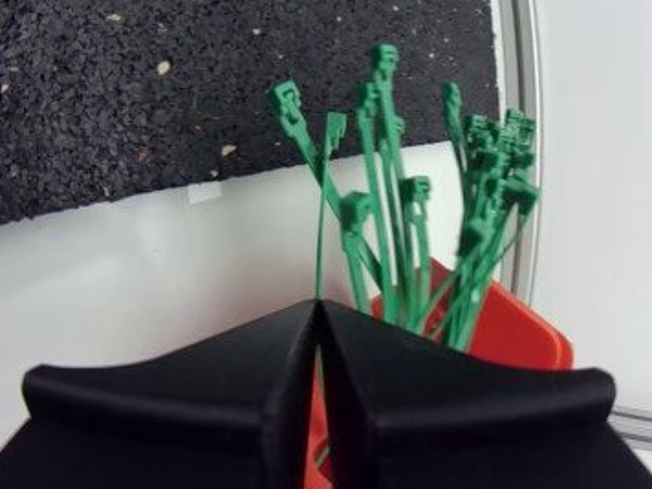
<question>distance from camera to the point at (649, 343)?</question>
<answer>407 millimeters</answer>
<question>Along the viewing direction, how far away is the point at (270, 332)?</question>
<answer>75 millimeters</answer>
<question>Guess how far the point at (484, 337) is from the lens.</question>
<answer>198 millimeters</answer>
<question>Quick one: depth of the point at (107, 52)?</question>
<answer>101 millimeters</answer>
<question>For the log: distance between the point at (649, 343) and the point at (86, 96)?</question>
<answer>599 millimeters</answer>
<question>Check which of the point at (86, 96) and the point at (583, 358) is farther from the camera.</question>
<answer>the point at (583, 358)</answer>
